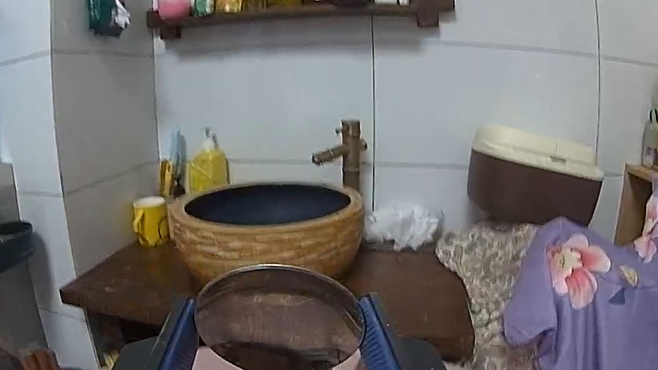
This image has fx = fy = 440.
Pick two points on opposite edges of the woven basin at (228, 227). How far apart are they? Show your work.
True span ≈ 35.1 cm
Edges: (171, 235), (362, 227)
Apparent span = √((362 − 171)² + (235 − 227)²) = 191 px
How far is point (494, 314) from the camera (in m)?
0.63
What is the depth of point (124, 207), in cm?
103.8
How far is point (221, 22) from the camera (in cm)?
102.6
